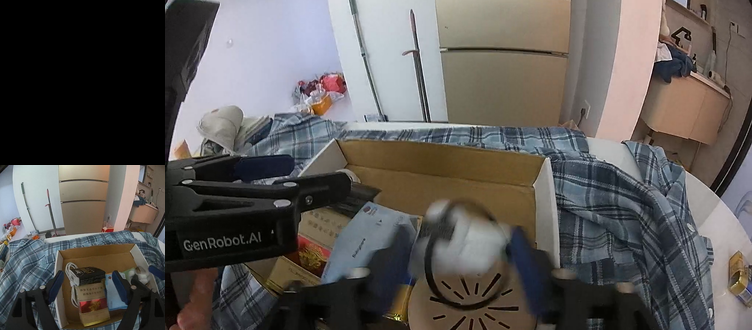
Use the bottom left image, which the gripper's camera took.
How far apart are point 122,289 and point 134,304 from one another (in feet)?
0.09

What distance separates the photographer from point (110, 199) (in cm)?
107.8

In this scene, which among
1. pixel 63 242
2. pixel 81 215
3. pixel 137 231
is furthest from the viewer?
pixel 137 231

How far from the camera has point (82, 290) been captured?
13.2 centimetres

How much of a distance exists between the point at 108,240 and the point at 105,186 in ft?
2.50

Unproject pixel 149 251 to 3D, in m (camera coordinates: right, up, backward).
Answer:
(0.253, -0.013, -0.216)

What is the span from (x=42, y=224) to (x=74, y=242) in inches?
56.29

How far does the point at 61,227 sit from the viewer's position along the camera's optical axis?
1507 mm

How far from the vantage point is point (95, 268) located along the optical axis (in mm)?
173

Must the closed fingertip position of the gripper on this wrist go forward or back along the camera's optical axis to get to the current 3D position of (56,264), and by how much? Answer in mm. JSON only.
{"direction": "forward", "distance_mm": 37}

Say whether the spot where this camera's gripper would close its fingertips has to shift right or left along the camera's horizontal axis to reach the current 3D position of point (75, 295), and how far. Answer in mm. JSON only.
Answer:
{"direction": "left", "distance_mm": 27}

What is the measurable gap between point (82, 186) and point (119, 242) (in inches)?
28.69

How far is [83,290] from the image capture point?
0.13 m

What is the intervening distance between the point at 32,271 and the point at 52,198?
1299 mm

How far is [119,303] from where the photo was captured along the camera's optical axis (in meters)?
0.10

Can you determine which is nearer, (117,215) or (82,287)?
(82,287)

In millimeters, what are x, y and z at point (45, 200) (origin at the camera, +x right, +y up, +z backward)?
(-639, 798, -1055)

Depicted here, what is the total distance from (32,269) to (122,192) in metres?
1.19

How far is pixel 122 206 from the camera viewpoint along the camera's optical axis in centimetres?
91.7

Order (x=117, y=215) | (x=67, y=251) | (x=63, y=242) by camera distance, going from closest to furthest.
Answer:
(x=67, y=251) < (x=63, y=242) < (x=117, y=215)

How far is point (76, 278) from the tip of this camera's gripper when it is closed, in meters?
0.03

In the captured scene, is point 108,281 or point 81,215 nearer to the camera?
point 108,281

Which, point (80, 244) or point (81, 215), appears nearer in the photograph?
point (80, 244)

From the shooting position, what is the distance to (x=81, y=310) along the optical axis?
0.11m

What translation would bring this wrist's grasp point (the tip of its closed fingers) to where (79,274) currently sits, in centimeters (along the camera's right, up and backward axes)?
(-1.5, -1.1, -1.4)

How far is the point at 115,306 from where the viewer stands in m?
0.10

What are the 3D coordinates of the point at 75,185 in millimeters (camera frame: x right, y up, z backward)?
(-85, 631, -611)
